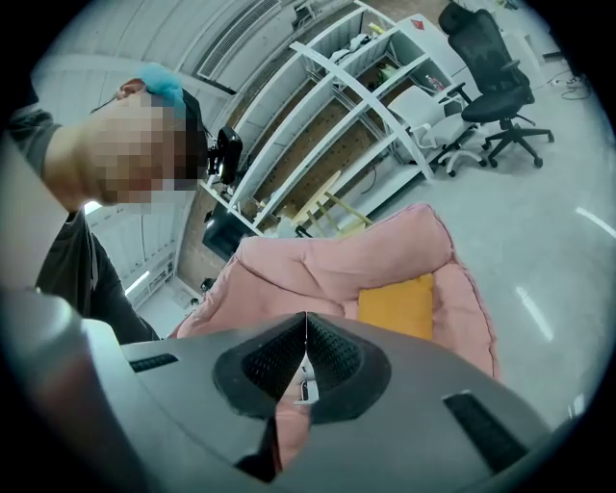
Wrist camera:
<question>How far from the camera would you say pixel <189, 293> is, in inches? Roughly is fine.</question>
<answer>It's roughly 160 in from the lens.</answer>
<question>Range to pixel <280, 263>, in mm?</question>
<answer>It's roughly 516 mm from the lens.</answer>
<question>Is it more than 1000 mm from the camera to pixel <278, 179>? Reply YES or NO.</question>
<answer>YES</answer>
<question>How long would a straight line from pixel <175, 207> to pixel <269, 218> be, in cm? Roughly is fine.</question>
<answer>Around 235 cm.</answer>
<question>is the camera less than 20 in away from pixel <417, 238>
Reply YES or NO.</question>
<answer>YES</answer>
